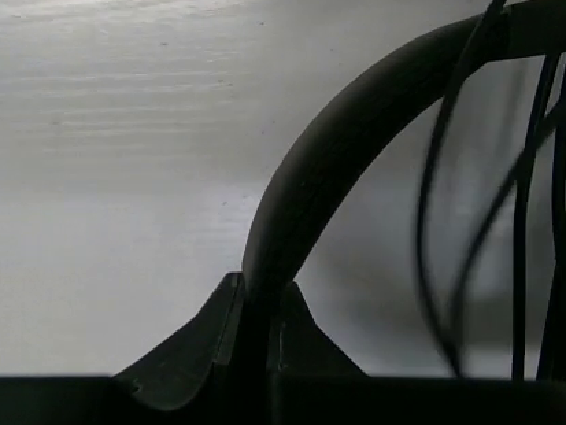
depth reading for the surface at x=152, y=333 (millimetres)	210
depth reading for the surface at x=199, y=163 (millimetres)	181
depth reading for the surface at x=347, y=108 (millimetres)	114
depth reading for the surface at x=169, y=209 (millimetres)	188
